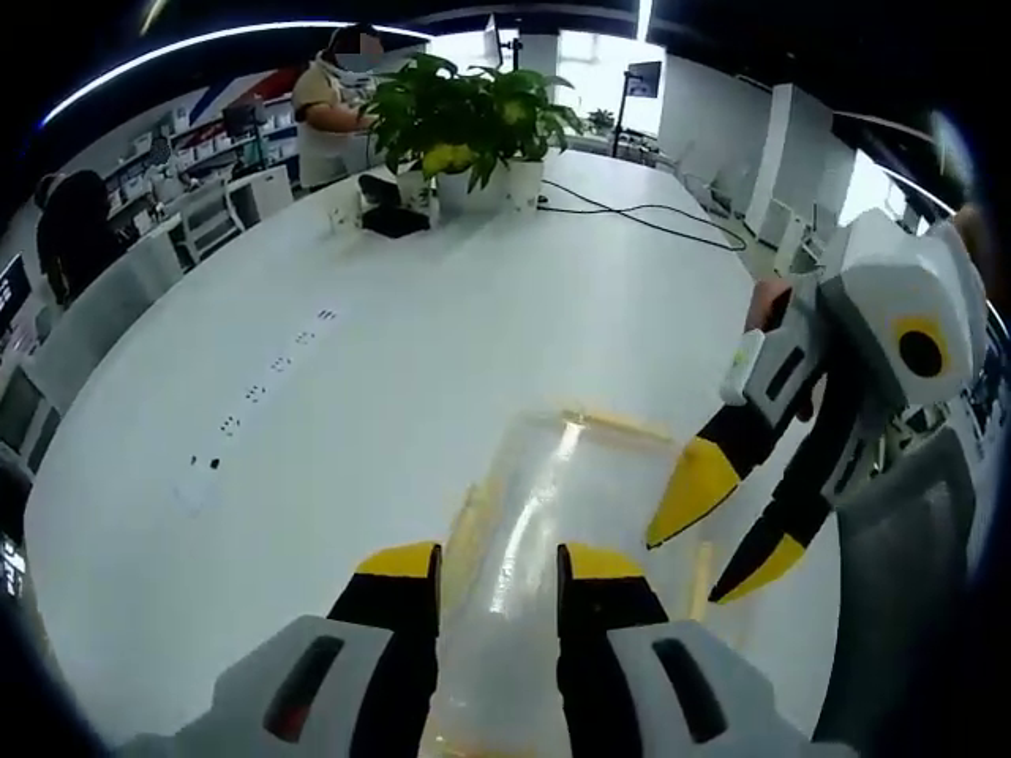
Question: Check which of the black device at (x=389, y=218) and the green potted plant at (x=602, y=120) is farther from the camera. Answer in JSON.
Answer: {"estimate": "green potted plant"}

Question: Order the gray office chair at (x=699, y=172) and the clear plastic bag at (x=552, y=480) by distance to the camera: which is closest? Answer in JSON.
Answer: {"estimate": "clear plastic bag"}

